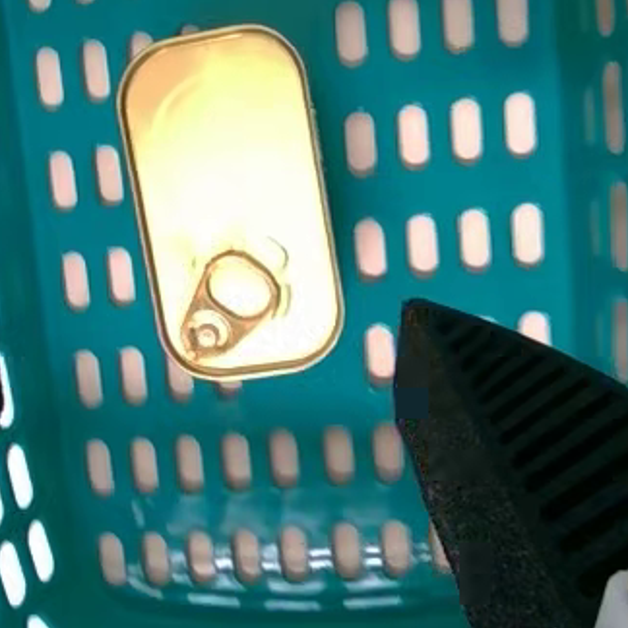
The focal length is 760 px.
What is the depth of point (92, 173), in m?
0.281
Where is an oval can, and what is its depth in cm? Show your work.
Pixel: (233, 169)
Edge pixels: (200, 31), (263, 376)
Apparent size = √((263 − 200)² + (376 − 31)²) = 351 px
True size ≈ 10.4 cm
Distance from the camera = focal length × true size / apparent size = 760 × 10.4 / 351 = 22.5 cm
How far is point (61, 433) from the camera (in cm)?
29.5
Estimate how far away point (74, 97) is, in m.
0.278
